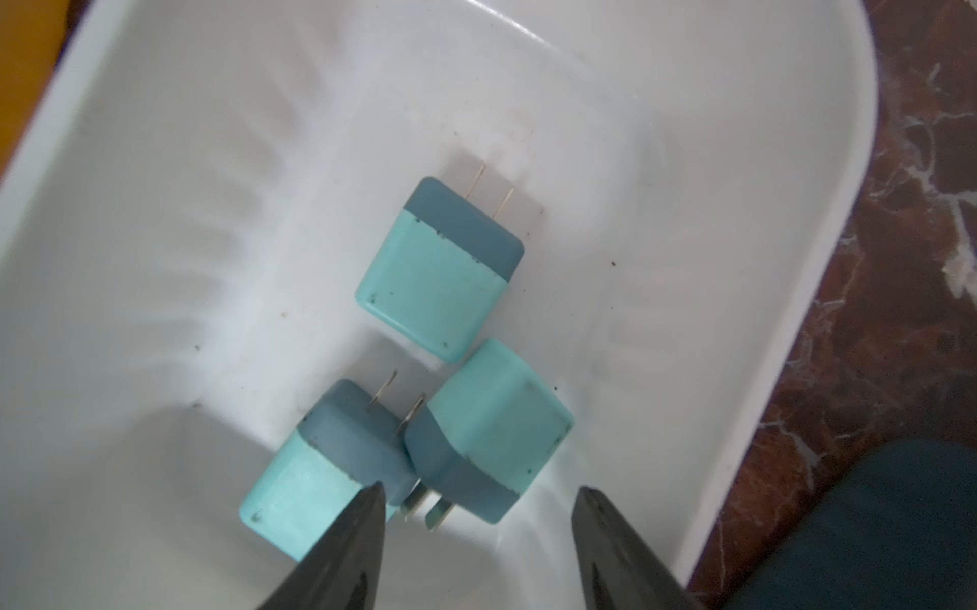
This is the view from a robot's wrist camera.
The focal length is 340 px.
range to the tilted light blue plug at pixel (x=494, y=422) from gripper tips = 2.5 centimetres.
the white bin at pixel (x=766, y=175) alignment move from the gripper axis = Right: 8.5 centimetres and up: 7.5 centimetres.
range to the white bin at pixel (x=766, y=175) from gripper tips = 12.3 centimetres.
